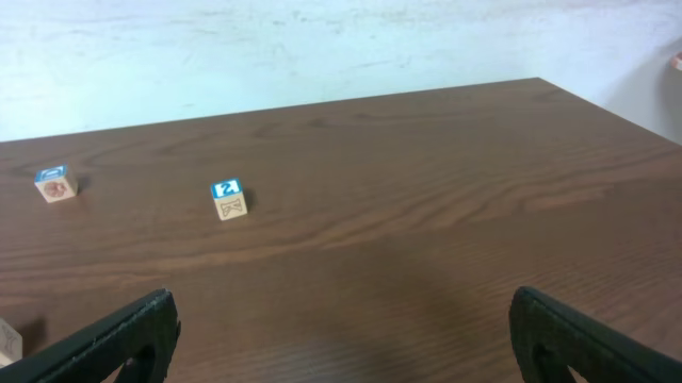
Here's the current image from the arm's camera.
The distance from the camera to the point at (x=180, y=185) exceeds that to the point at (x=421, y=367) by 18.9 cm.
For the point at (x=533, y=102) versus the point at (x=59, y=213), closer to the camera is the point at (x=59, y=213).
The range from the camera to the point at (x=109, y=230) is 36.7 cm.
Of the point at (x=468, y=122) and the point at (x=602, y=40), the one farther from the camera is the point at (x=602, y=40).
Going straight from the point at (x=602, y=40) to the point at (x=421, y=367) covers 76.1 cm.
